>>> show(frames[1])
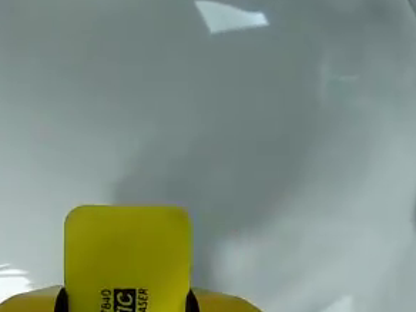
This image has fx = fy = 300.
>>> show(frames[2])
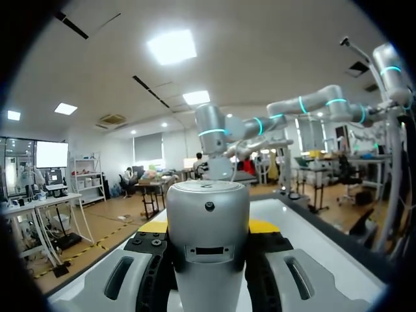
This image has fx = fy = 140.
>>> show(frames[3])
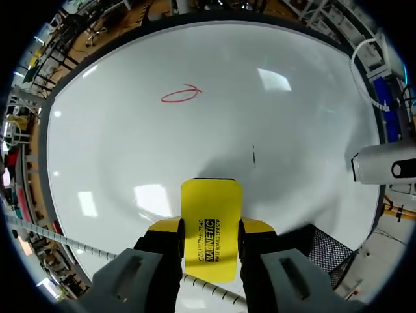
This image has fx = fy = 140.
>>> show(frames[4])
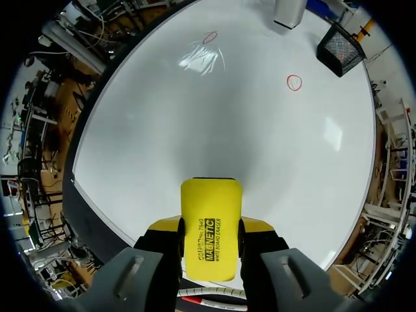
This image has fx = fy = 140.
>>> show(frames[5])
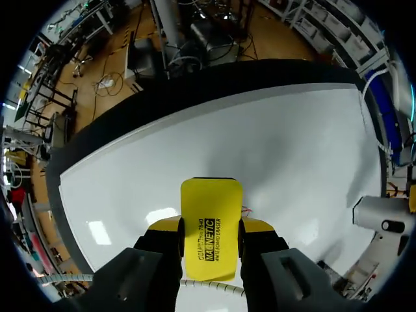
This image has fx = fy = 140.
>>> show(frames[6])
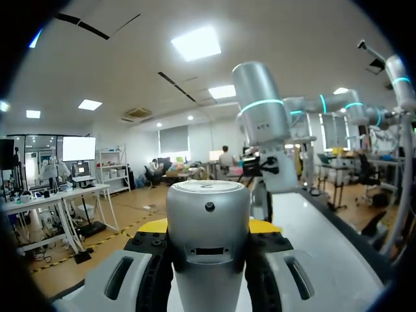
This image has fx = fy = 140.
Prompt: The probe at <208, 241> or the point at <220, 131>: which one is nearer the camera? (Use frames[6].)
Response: The probe at <208, 241>.

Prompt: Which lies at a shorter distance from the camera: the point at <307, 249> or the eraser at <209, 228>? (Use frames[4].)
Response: The eraser at <209, 228>.

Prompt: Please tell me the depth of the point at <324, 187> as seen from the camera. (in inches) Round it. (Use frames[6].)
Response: 78 inches.

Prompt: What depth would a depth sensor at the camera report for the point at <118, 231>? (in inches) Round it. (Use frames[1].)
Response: 4 inches.

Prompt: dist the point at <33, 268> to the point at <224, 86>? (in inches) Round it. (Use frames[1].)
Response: 6 inches.

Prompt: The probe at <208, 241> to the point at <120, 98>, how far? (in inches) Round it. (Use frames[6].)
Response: 145 inches.

